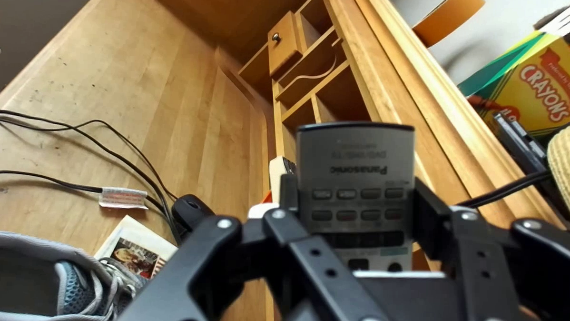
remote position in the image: (355, 168)
